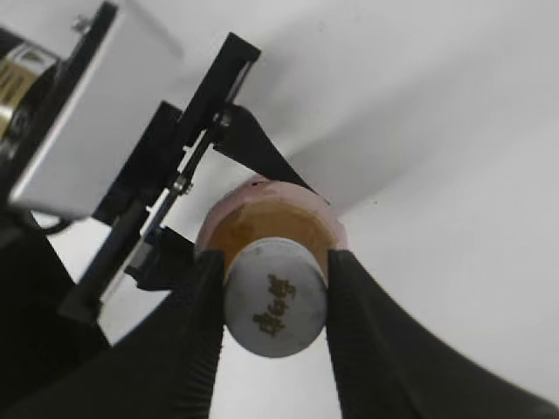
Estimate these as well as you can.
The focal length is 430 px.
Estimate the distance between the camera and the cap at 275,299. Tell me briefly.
It's about 11.4cm away.
